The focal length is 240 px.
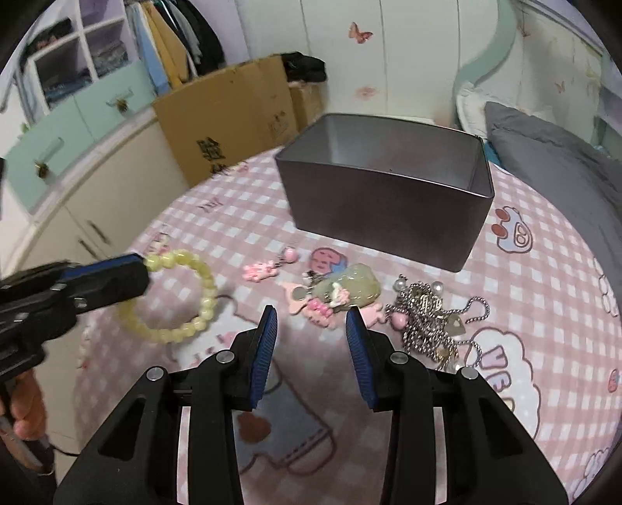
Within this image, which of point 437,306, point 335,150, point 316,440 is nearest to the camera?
point 316,440

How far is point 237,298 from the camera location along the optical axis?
16.6 centimetres

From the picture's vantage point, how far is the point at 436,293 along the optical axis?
0.439 feet

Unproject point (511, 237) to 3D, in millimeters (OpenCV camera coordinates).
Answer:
(176, -13, 155)

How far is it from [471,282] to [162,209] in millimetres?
1041

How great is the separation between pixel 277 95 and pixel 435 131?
787 millimetres

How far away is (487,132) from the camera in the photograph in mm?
747

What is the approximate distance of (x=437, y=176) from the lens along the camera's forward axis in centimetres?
19.2

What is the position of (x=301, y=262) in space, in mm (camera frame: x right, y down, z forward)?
(-7, 7, 178)

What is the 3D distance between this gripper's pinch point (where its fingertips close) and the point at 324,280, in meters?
0.038

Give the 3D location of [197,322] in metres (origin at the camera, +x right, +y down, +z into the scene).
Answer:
(-0.077, 0.047, 0.147)

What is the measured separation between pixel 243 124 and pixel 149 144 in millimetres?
416

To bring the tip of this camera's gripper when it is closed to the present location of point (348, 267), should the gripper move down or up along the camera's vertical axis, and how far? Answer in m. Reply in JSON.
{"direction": "up", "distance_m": 0.027}

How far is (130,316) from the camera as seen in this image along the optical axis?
0.337 ft

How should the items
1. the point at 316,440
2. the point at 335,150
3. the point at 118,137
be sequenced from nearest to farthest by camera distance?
the point at 316,440
the point at 335,150
the point at 118,137

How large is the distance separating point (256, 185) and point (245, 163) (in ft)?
0.223

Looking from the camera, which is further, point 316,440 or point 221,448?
point 316,440

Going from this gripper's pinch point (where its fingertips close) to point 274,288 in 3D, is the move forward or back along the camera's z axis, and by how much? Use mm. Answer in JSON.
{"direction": "forward", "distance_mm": 38}

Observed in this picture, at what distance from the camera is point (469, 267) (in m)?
0.148

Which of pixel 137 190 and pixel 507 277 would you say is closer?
pixel 507 277

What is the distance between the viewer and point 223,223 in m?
0.223

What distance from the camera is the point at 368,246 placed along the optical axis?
17.5 centimetres

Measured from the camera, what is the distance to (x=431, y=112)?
3.395ft

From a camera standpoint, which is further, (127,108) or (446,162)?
(127,108)

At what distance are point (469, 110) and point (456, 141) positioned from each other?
1106mm

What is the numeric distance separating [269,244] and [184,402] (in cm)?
14.5

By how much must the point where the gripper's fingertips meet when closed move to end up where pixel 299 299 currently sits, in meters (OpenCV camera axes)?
(-0.008, -0.006, 0.027)
